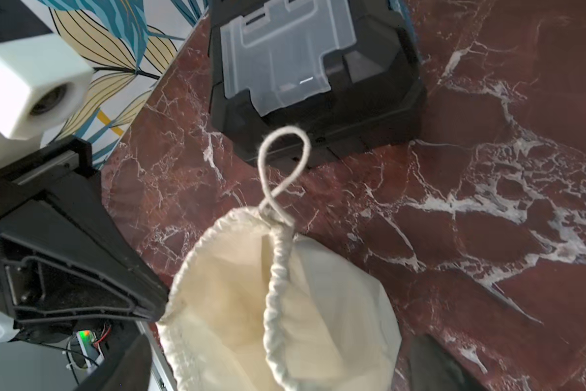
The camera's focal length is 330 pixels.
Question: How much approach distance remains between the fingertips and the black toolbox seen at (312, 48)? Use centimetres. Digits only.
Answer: 23.0

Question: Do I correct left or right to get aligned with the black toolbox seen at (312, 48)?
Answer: right

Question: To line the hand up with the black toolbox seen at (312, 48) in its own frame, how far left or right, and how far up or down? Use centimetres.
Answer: right 2.8 / up 4.2

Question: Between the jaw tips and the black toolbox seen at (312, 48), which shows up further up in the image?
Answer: the black toolbox seen at (312, 48)

